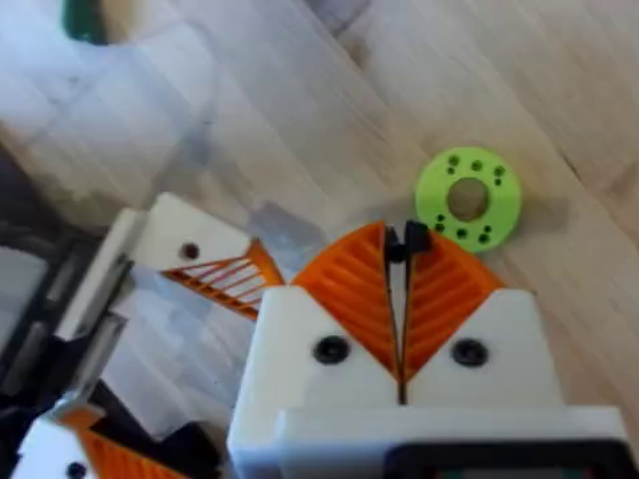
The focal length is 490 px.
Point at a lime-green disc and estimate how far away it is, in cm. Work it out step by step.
Position in the image: (466, 200)
Edge pixels: (424, 169), (516, 222)
Size in pixels = √((516 - 424)² + (222 - 169)²) = 106 px
Physical size ≈ 8.7 cm
Depth = focal length × physical size / size in pixels = 490 × 8.7 / 106 = 40.2 cm
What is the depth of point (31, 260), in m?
0.221
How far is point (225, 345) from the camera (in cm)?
42.3
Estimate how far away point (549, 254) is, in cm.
41.8
